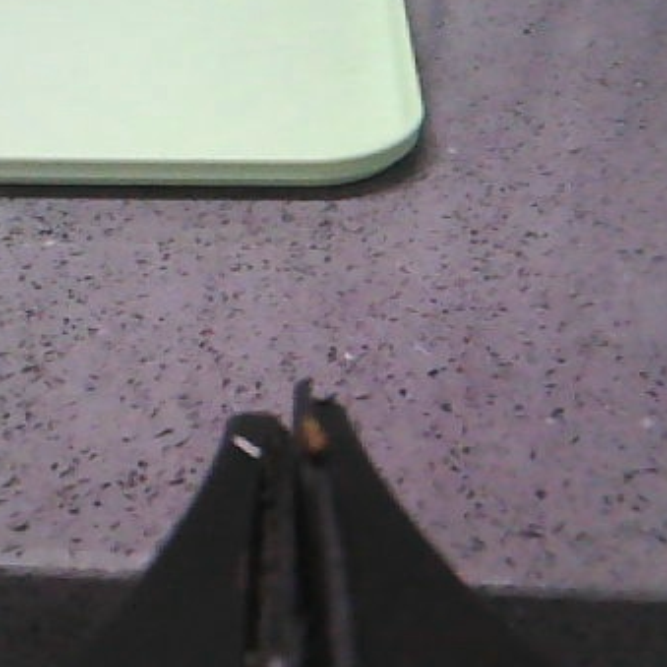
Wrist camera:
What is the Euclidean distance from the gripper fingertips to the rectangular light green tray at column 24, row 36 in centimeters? 30.7
